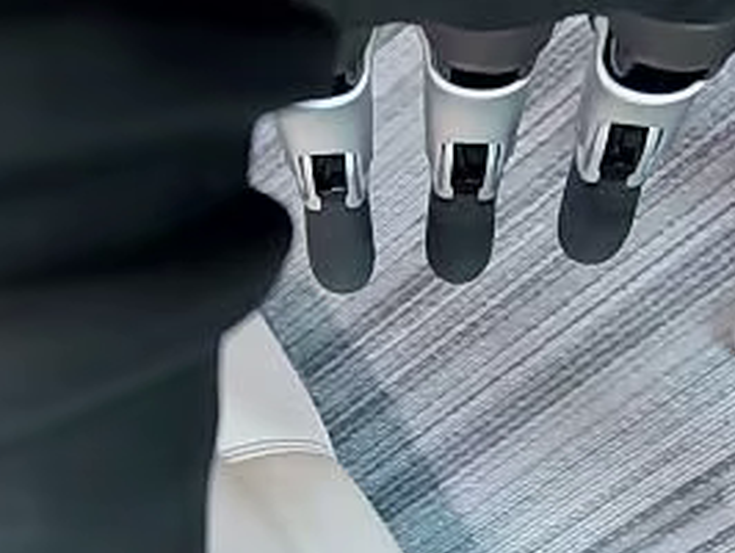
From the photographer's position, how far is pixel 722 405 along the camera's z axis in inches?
20.52

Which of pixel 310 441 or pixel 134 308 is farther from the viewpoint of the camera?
pixel 310 441

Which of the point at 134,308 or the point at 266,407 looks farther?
the point at 266,407

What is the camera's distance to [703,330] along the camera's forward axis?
529 mm

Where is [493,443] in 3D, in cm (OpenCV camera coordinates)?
(8.8, 11.7, 57.2)

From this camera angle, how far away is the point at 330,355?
626 mm

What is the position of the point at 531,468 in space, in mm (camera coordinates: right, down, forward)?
(113, 132, 560)

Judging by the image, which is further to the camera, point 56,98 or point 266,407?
point 266,407

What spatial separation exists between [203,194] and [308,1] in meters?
0.018

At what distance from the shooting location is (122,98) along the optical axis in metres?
0.054

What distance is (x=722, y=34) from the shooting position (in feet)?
0.355

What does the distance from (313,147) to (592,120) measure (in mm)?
48

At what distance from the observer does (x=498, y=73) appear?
0.141 meters

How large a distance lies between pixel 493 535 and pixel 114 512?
1.762ft

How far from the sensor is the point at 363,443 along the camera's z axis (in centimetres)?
60.6

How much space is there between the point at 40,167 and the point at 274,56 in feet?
0.061

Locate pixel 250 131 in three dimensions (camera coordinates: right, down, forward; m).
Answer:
(-0.009, -0.011, 0.065)

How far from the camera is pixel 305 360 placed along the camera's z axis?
0.631 metres

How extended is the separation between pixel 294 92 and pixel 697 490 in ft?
1.734

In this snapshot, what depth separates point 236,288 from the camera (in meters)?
0.064
